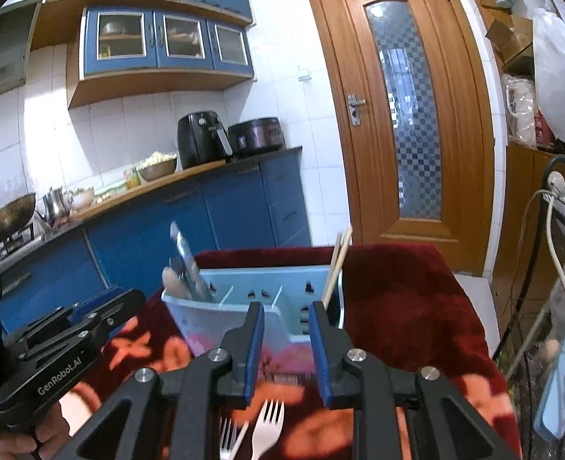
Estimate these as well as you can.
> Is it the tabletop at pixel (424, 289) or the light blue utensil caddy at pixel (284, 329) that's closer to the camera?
The light blue utensil caddy is nearer the lens.
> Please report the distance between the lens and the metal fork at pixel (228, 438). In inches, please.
6.6 inches, roughly.
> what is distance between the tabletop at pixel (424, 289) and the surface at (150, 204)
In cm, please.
The distance is about 77.4 centimetres.
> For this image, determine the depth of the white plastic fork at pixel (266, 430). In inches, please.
Its depth is about 6.9 inches.
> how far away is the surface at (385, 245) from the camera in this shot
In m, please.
It's roughly 0.484 metres from the lens.
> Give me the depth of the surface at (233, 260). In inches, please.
21.7 inches.
